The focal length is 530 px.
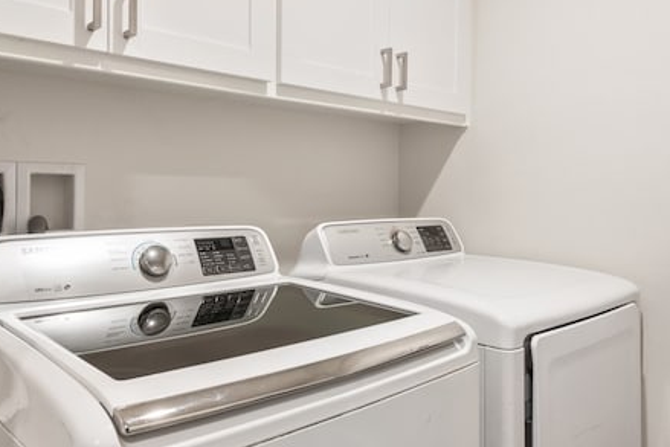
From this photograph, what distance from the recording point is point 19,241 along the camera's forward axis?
1032 mm

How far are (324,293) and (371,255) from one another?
14.6 inches

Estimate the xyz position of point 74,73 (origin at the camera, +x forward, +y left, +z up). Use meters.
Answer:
(1.15, 0.57, 0.33)

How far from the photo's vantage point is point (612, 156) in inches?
58.8

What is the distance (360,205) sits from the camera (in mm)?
1947

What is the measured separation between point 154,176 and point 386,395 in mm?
922

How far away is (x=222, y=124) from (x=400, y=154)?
0.79 m

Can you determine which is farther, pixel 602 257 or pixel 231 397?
pixel 602 257

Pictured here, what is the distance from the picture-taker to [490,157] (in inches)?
69.8

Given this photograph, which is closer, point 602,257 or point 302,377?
point 302,377

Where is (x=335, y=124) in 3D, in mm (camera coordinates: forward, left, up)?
(1828, 0, 345)

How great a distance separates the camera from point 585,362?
1168mm

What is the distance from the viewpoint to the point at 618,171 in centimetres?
149

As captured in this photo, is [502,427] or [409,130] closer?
[502,427]

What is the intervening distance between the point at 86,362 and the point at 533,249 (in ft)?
4.47

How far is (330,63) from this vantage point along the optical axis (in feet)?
4.43

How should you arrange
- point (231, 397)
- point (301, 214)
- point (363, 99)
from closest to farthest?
point (231, 397) < point (363, 99) < point (301, 214)

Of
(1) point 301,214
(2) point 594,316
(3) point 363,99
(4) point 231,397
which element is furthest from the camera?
(1) point 301,214

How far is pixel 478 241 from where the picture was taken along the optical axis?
1.83m

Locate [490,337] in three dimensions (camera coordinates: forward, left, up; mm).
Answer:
(1022, -292, -213)

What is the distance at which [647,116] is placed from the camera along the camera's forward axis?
142cm

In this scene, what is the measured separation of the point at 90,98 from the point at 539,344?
116 centimetres

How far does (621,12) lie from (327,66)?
0.84 metres
